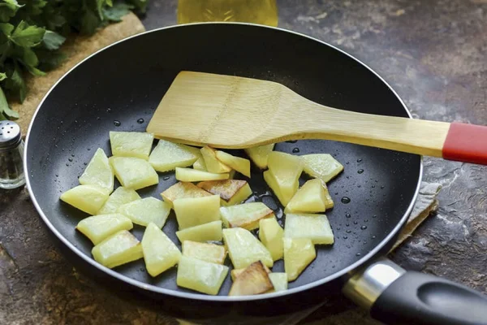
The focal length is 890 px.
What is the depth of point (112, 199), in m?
0.644
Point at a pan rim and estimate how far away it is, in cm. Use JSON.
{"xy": [198, 295], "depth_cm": 53.5}
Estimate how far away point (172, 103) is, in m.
0.701
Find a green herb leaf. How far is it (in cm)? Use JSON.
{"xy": [27, 35], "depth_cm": 71.3}
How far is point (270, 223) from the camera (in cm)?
61.5
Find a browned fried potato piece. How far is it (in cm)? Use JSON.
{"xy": [252, 281], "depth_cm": 56.8}
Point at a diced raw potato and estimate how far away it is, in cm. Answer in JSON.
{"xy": [103, 226], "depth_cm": 61.1}
